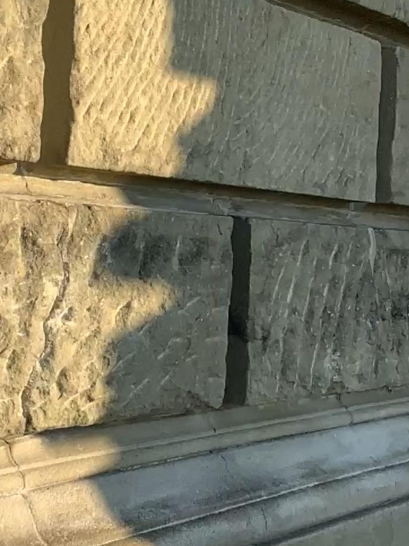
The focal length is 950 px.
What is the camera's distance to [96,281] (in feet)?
6.05

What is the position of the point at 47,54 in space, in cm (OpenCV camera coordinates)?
(-30, -42, 179)

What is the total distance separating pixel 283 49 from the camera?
225 cm

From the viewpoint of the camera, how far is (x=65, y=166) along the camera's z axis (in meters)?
1.83

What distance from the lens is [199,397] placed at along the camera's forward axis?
2116 millimetres

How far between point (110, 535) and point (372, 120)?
1.34 metres

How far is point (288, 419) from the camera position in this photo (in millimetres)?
2443

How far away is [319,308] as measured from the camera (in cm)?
243

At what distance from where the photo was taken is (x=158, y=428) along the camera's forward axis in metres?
2.11

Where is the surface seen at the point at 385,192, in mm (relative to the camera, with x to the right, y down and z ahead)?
(512, -228, 2685)

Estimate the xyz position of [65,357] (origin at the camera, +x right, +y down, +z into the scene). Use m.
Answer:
(-0.26, 0.16, 1.79)

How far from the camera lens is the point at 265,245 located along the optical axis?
227 centimetres

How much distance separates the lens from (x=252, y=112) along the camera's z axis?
2172 millimetres

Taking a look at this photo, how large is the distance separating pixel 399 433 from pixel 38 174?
4.81 feet
